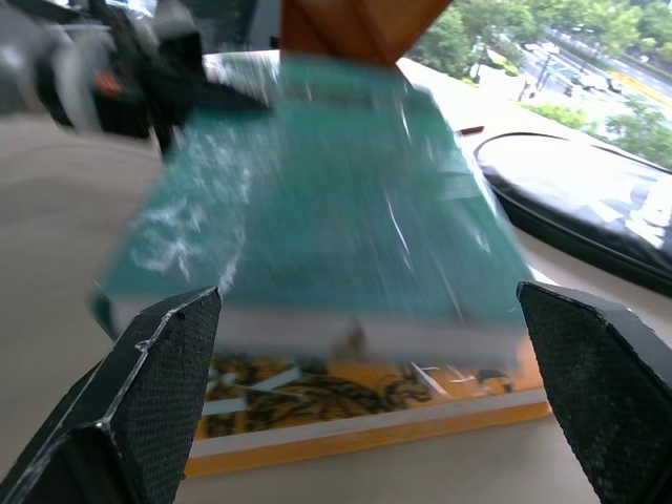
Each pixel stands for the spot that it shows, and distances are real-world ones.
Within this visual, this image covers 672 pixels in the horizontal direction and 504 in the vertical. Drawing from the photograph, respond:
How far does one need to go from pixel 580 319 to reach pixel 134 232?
0.147 m

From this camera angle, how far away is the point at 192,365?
0.084 meters

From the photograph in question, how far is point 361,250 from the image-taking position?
0.534ft

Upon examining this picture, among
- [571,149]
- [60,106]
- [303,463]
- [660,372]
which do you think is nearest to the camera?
[660,372]

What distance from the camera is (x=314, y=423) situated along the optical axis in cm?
16.8

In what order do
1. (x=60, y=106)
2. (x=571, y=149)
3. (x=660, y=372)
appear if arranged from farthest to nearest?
(x=571, y=149) → (x=60, y=106) → (x=660, y=372)

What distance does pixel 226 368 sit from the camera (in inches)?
6.95

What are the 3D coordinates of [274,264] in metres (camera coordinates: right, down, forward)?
(-0.021, 0.005, 0.152)

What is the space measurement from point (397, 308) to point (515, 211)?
24.0 cm

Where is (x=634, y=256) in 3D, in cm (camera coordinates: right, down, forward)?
(22.3, 0.4, 30.0)

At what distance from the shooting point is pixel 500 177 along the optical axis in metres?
0.378

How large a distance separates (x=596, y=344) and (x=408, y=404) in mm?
119

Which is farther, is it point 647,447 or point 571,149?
point 571,149

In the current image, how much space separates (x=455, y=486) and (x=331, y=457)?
0.050m

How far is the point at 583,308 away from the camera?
7.6 centimetres

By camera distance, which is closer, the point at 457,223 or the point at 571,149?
the point at 457,223

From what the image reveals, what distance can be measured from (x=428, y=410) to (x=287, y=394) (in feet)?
0.203

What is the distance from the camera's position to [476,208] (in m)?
0.192

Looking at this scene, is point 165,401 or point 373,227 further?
point 373,227

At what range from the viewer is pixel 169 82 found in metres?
0.228

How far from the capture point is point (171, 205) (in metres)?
0.170

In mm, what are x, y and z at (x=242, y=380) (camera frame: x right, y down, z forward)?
(-37, 54, 174)

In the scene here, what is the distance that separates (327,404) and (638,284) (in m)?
0.261
